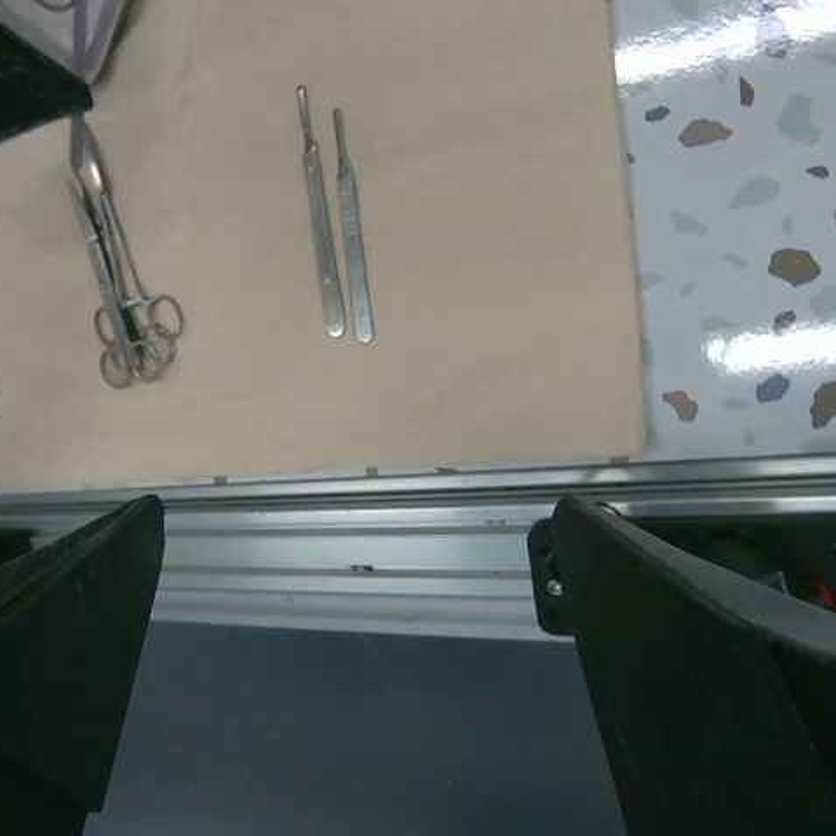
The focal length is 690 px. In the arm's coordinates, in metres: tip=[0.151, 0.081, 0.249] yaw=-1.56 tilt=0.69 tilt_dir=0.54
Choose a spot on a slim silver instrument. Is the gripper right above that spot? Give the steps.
Slim silver instrument: pixel (312, 169)
Going straight down, the gripper lands at: (535, 342)
Offset right in the image ≈ -0.126 m
Offset up in the image ≈ 0.088 m
Image right, in the arm's axes = (cos(yaw), sin(yaw)) = (cos(-1.56), sin(-1.56)) = (0.011, -1.000)
Image up, in the arm's axes = (-sin(yaw), cos(yaw)) = (1.000, 0.011)
Move = offset right × image right + offset up × image up = -0.126 × (0.011, -1.000) + 0.088 × (1.000, 0.011) = (0.087, 0.127) m
Goal = tip + move = (0.151, 0.081) + (0.087, 0.127) = (0.238, 0.208) m
Distance to move = √(0.087² + 0.127²) = 0.154 m
Lined up (within 0.02 m)? 0.154 ≥ 0.02, so no
